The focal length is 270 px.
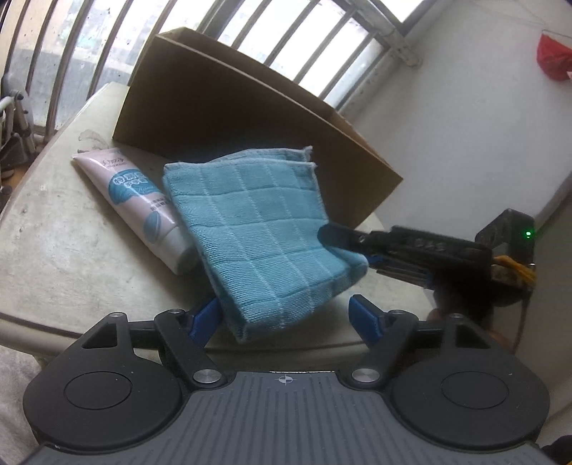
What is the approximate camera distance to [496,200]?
578mm

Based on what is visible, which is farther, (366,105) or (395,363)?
(366,105)

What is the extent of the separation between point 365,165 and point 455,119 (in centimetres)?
60.5

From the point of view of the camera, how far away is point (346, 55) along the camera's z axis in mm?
808

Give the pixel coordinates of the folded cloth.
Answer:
[257,233]

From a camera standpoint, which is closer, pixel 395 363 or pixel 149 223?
pixel 395 363

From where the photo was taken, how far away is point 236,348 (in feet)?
0.542

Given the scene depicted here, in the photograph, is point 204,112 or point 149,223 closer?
point 149,223

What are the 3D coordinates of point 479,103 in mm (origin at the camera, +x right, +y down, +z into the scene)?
(590, -426, 596)

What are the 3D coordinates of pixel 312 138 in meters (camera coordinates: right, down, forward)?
(0.027, -0.117, 0.291)

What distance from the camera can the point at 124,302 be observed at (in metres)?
0.135

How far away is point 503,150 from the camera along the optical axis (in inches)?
21.68

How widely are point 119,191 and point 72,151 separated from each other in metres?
0.092

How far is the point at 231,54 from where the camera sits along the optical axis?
1.411ft

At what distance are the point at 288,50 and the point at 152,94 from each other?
2.509 feet

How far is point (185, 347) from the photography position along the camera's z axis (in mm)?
76

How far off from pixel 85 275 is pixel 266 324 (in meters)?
0.114

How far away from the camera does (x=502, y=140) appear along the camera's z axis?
21.70 inches
